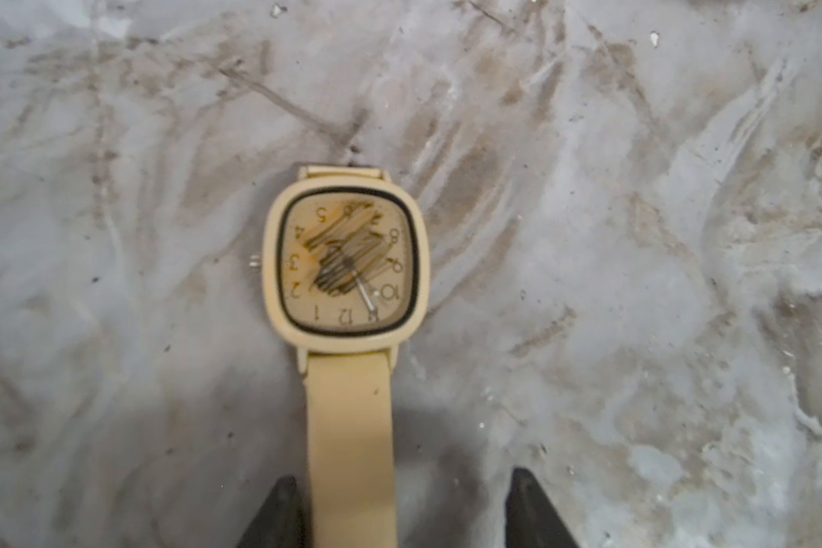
Input: From the tips of the fingers, how far forward along the approach axis is the beige watch near <345, 261>?
Output: ~2.2 cm
Input: Tell me how far into the scene the beige strap near <352, 449> sits, measured from the camera.
Output: ~8.7 cm
Input: Need to align with the beige watch near <345, 261>: what's my horizontal and vertical correction?
Output: left by 1.0 cm and up by 3.6 cm
Input: Report the horizontal and vertical correction that brings the gripper in line with the beige strap near <352, 449>.
Output: left by 0.8 cm and up by 1.5 cm
